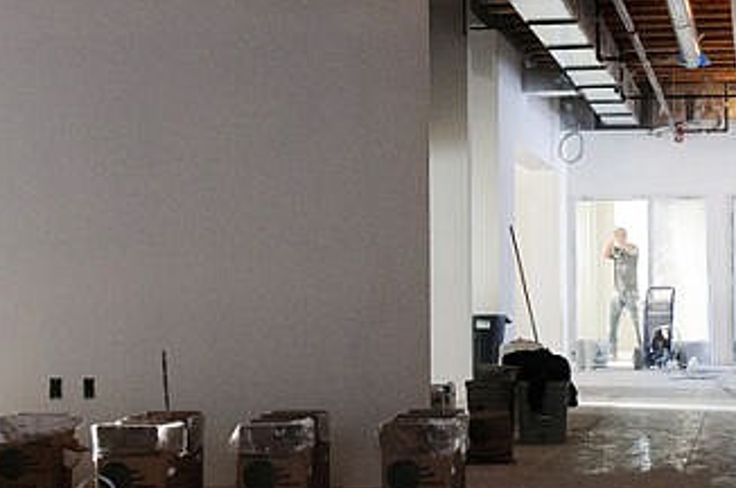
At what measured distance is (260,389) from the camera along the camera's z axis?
729 cm

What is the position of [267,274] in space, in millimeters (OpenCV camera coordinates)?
(-473, 146, 7321)

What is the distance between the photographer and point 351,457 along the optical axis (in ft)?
23.5

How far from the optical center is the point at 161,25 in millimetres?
7531

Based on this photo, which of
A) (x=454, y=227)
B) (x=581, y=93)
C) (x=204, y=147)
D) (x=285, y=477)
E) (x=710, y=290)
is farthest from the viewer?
(x=710, y=290)

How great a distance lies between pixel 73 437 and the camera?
23.3ft

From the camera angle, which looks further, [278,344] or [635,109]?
[635,109]

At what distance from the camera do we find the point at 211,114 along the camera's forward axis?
7.44 metres

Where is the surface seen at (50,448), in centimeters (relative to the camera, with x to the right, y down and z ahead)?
(-142, 92, 701)

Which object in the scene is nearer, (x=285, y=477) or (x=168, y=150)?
(x=285, y=477)

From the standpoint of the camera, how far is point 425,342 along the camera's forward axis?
7109 mm

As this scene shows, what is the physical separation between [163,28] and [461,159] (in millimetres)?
4404

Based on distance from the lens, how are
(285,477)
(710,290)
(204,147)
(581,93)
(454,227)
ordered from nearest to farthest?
(285,477), (204,147), (454,227), (581,93), (710,290)

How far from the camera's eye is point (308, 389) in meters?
7.23

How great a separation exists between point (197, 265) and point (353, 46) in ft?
4.23

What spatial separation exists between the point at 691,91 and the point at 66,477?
11522 millimetres

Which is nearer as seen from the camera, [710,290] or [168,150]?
[168,150]

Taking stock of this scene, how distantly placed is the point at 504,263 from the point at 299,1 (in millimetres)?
5840

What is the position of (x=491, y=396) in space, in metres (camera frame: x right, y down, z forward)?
(0.70, 0.87, 8.61)

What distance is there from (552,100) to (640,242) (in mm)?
3172

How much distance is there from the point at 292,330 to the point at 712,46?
902 centimetres

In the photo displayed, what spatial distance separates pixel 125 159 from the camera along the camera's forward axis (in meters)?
7.54

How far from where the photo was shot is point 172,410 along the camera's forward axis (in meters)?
7.33
